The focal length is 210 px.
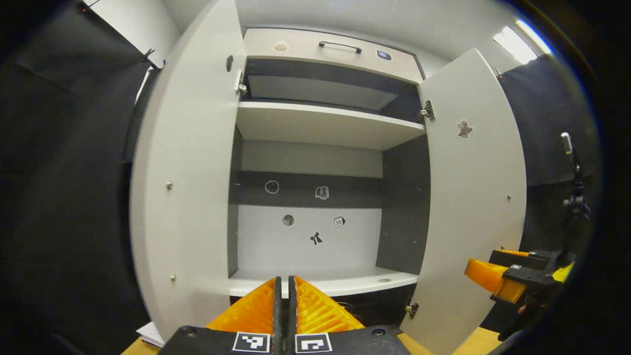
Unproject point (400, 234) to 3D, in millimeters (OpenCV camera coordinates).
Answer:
(257, 187, 564)

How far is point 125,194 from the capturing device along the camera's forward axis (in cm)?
57.0

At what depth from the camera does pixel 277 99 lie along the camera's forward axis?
2.030ft

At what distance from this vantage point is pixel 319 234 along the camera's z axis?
0.634 metres

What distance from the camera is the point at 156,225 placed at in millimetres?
116

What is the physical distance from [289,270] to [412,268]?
376 mm

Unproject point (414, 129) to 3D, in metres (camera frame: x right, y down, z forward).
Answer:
(0.242, -0.133, 0.457)

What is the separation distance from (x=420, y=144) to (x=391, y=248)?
0.364 metres

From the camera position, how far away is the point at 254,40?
36.9cm

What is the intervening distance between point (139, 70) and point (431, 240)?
4.200 ft

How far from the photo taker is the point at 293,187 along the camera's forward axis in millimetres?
628

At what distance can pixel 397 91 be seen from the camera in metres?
0.519

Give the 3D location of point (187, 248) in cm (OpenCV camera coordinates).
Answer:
(-12.7, 8.0, 16.9)

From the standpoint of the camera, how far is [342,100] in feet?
2.030

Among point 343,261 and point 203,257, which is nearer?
point 203,257

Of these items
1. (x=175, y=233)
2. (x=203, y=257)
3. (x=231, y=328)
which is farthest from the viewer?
(x=203, y=257)

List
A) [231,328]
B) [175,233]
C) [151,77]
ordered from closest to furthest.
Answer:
[231,328] → [175,233] → [151,77]

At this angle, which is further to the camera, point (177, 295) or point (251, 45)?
point (251, 45)

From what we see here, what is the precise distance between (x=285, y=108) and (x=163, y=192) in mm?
307

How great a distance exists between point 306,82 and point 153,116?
1.564 ft

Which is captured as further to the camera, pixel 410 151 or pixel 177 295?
pixel 410 151

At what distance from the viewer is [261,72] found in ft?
1.458

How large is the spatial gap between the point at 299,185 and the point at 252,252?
28.0 centimetres
